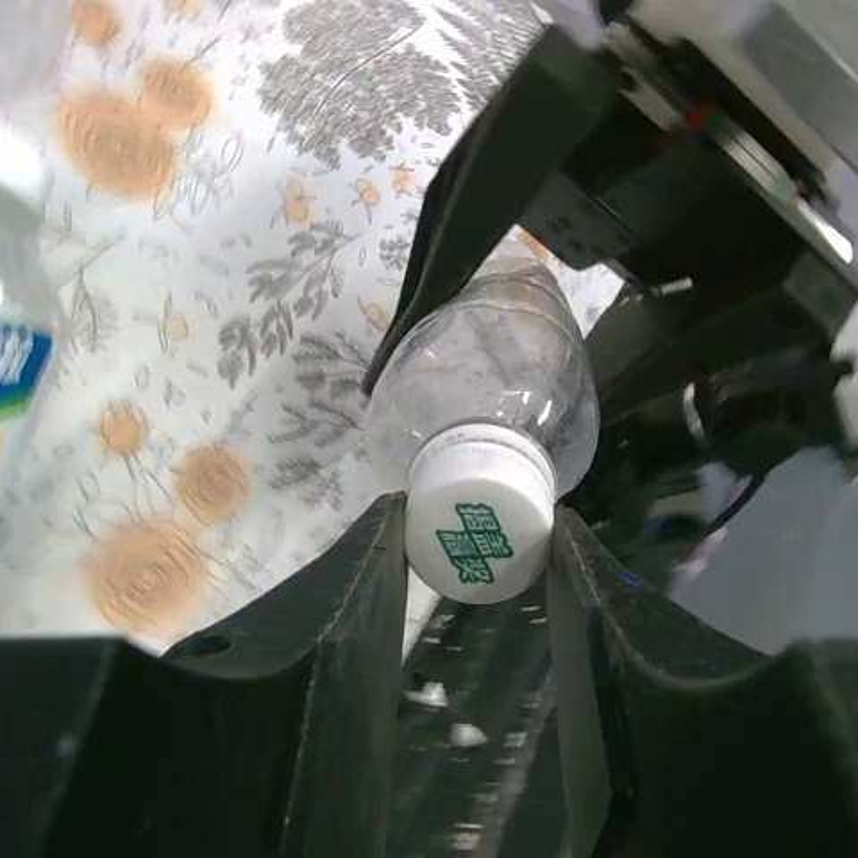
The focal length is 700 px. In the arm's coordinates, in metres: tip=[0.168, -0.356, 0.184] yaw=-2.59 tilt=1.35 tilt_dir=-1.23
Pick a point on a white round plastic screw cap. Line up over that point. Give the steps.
White round plastic screw cap: at (478, 521)
Spot straight below the gripper: (186, 601)
Gap right in the image ≈ -0.011 m (measured in the arm's xy plane; from this camera angle, the point appears right of the landing spot)
Gap up in the image ≈ -0.005 m (measured in the arm's xy plane; from this camera angle, the point appears above the landing spot)
Image right, in the arm's axes = (cos(yaw), sin(yaw)) = (cos(-2.59), sin(-2.59)) = (-0.852, -0.524)
Image up, in the arm's axes = (-sin(yaw), cos(yaw)) = (0.524, -0.852)
Move = gap right × image right + gap up × image up = -0.011 × (-0.852, -0.524) + (-0.005) × (0.524, -0.852) = (0.007, 0.010) m
Target = tip + move = (0.168, -0.356) + (0.007, 0.010) = (0.175, -0.346) m
Length of the move = √(0.007² + 0.010²) = 0.012 m
Already lined up (within 0.02 m)? 0.012 < 0.02, so yes
